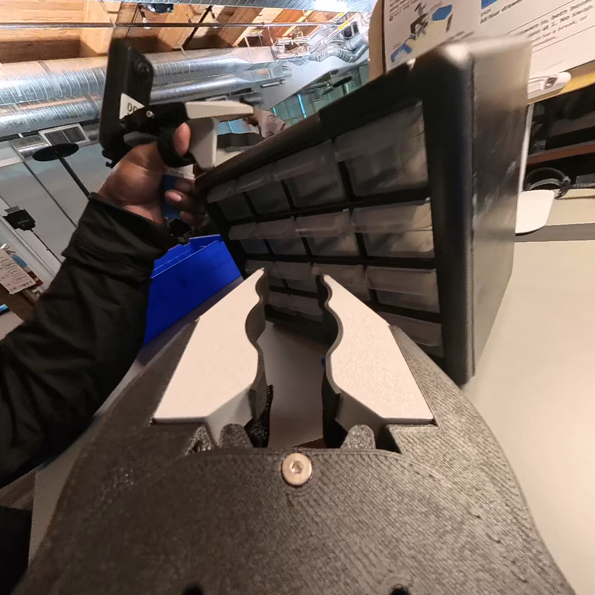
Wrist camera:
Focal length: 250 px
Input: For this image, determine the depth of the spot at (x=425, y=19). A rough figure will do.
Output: 39 centimetres
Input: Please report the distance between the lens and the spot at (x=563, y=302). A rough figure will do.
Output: 23 centimetres
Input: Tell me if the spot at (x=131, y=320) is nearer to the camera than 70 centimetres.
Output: yes
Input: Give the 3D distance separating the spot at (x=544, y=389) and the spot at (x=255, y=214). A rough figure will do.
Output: 28 centimetres
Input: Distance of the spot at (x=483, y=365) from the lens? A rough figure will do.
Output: 21 centimetres
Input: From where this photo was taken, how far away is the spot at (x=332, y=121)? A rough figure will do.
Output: 14 centimetres
